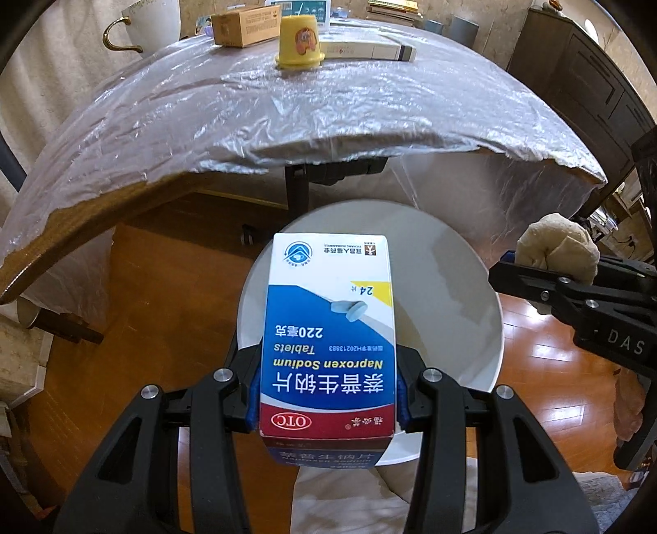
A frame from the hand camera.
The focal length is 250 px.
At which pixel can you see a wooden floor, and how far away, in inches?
column 164, row 296, 37 in
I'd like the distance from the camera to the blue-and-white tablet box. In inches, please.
3 in.
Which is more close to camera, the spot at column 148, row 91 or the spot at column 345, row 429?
The spot at column 345, row 429.
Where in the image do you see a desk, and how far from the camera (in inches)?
column 329, row 111, 4 in
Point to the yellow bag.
This image doesn't seem to have a yellow bag in it.
